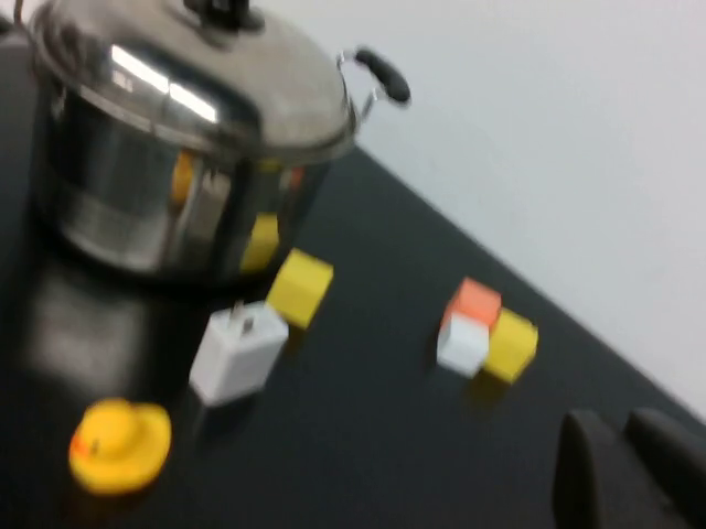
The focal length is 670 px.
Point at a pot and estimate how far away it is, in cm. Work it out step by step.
Position in the image: (121, 209)
Opposite edges: (32, 146), (354, 146)
Apparent size = 354 − 32 = 322 px
Actual size ≈ 22.1 cm
Depth = focal length × actual size / apparent size = 670 × 22.1 / 322 = 46.0 cm
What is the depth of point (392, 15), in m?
0.72
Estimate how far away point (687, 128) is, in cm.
58.0
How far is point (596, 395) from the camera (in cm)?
58.9
